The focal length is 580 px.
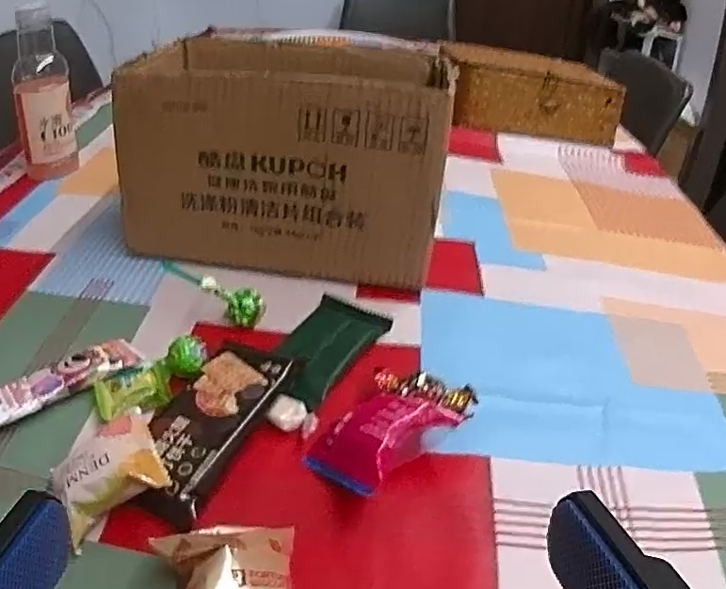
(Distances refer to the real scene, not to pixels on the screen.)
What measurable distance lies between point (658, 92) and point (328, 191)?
79.2cm

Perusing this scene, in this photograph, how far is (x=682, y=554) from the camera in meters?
0.256

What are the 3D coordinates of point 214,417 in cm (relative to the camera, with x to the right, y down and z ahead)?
(-7.6, 6.3, 28.6)

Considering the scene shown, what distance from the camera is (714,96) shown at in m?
1.770

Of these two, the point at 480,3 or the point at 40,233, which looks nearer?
the point at 40,233

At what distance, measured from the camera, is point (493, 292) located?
44.1cm

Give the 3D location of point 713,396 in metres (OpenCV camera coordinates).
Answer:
(0.256, 0.070, 0.362)

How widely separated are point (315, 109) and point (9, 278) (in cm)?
27.7

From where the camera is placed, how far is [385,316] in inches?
15.87

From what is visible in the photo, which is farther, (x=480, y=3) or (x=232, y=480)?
(x=480, y=3)

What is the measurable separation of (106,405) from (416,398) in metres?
0.172

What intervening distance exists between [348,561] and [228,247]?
9.89 inches

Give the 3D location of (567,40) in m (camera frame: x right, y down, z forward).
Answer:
(0.983, -1.198, 2.450)

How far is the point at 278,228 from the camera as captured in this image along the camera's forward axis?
1.326 ft

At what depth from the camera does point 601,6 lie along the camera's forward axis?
218.1 centimetres

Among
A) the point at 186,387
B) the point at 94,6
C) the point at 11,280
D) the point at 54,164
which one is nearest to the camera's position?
the point at 186,387

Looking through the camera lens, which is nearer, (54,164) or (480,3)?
(54,164)

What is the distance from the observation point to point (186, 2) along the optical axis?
2028mm

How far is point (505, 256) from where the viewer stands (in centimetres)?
48.7

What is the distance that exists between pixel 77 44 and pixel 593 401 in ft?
3.966

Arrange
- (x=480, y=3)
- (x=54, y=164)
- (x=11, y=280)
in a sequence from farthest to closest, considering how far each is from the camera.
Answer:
(x=480, y=3), (x=54, y=164), (x=11, y=280)

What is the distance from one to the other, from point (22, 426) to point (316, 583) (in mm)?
191

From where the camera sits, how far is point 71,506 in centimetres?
22.5
